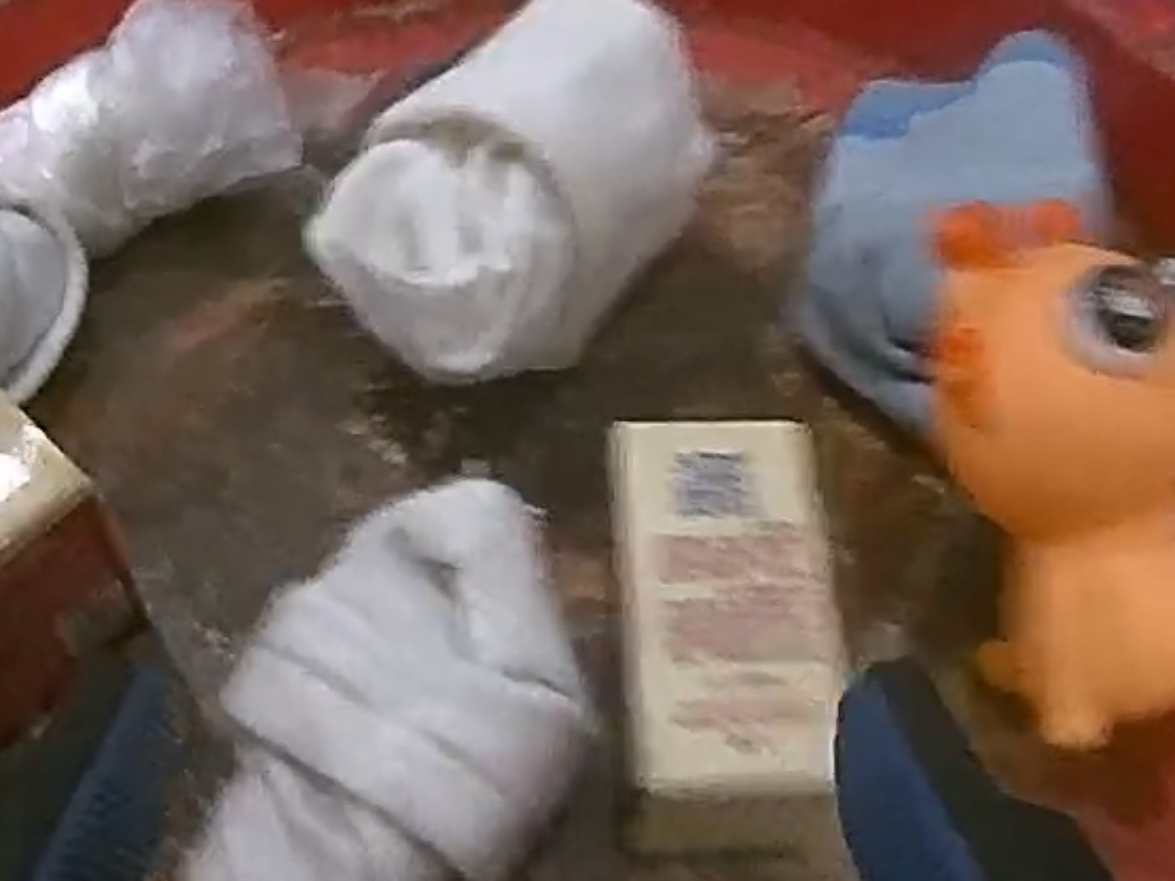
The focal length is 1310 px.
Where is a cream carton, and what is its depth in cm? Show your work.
Location: (718, 627)
Edge pixels: (619, 657), (845, 647)
Apparent size = sqrt((845 - 619)**2 + (657 - 647)**2) = 226 px
True size ~ 3.2 cm
Distance from the camera = focal length * true size / apparent size = 1310 * 3.2 / 226 = 18.5 cm
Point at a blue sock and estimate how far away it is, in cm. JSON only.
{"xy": [951, 162], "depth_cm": 23.3}
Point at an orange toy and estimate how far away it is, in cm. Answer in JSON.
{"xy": [1089, 469], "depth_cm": 16.5}
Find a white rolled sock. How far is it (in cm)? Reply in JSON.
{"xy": [401, 754], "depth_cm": 16.2}
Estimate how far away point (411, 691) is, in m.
0.167
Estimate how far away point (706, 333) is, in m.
0.252
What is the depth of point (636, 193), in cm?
22.9
